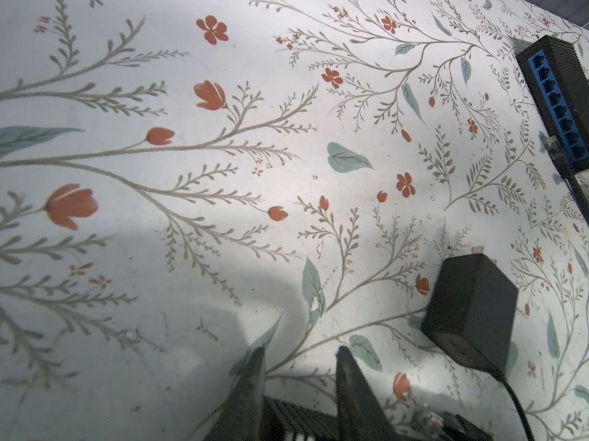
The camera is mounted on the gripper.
Input: Distance of point (338, 420) from the lens?
Output: 8.8 cm
Input: Distance of point (579, 175) from the lens?
Output: 26.7 cm
Input: Distance of point (258, 253) from the lens?
Output: 11.6 cm
Input: Distance of point (324, 327) from the lens?
Output: 11.9 cm
Input: Distance of point (36, 104) from the lens?
Output: 9.9 cm
